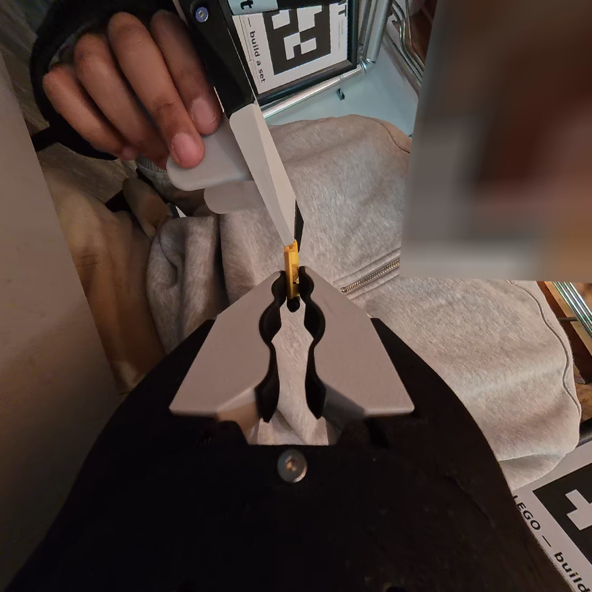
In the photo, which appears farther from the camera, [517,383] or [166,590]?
[517,383]

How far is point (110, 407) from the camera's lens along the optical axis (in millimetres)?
104

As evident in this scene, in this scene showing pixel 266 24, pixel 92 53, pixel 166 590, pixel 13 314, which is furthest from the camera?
pixel 266 24

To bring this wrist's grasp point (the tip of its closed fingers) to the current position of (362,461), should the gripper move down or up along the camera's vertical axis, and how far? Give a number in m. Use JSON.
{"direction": "down", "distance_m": 0.048}

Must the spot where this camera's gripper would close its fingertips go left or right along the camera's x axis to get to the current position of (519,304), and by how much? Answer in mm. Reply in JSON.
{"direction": "right", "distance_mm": 228}

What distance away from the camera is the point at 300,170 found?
252 mm

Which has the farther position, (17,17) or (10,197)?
(17,17)

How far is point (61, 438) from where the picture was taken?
82 millimetres

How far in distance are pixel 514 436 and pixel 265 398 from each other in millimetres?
258

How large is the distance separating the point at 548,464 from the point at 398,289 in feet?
0.660

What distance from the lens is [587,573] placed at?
348 mm

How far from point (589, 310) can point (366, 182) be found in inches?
125.17

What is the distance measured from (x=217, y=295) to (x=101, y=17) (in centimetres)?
15.6

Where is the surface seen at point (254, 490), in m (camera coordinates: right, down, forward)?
(-0.008, 0.036, 0.047)

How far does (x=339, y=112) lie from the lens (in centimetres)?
268.8

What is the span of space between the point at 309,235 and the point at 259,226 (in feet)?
0.162

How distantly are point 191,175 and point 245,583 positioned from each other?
5.77 inches

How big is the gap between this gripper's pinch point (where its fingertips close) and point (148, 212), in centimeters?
20.2

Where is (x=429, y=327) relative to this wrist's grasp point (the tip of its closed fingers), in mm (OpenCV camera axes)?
(124, 44, 78)

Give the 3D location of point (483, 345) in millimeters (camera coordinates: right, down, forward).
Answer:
(174, 46, 230)

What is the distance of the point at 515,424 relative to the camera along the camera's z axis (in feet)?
0.713

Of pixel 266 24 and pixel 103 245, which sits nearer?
pixel 103 245

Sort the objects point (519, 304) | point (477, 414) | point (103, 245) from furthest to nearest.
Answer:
1. point (519, 304)
2. point (477, 414)
3. point (103, 245)

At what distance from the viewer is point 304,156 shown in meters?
0.278

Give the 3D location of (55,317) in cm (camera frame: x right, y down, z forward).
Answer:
(-9.6, 0.9, 9.9)

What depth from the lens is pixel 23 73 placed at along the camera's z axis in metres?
1.321

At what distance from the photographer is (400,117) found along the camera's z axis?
2.609 meters
